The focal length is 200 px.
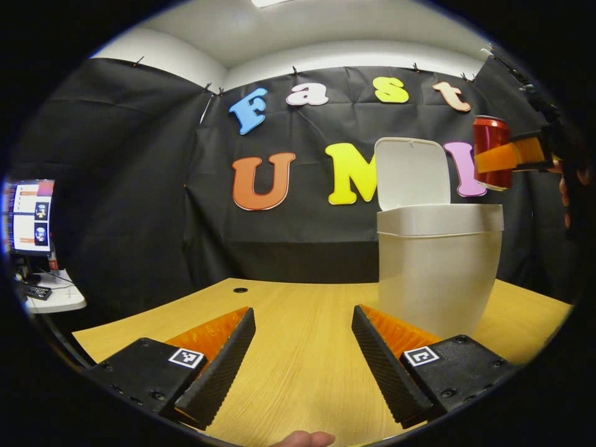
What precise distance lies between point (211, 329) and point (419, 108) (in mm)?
1136

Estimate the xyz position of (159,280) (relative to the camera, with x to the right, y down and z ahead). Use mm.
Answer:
(-586, 268, 656)

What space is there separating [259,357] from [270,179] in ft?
2.335

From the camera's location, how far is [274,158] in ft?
2.625

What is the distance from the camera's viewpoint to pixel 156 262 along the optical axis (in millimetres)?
657

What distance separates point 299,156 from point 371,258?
0.540 metres

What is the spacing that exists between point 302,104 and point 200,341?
3.428ft

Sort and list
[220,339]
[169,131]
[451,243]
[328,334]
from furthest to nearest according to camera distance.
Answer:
1. [169,131]
2. [328,334]
3. [451,243]
4. [220,339]

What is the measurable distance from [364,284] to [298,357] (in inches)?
16.99

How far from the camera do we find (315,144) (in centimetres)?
78.1

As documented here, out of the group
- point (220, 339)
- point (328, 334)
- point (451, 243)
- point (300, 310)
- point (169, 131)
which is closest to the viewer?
point (220, 339)

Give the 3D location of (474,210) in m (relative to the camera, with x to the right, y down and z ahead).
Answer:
(0.224, -0.020, 0.179)

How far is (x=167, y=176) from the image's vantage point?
718mm

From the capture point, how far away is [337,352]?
0.880 feet

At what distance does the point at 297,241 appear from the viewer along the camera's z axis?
0.729 metres

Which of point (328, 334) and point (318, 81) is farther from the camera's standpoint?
point (318, 81)

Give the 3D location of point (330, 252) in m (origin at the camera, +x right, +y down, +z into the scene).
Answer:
(0.115, 0.116, 0.691)

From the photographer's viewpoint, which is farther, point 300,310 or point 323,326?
point 300,310

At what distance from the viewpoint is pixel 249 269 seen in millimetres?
782

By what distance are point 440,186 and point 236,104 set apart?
1083 mm

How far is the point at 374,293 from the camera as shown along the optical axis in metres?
0.533

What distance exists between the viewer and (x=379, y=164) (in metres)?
0.375

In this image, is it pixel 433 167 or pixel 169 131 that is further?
pixel 169 131
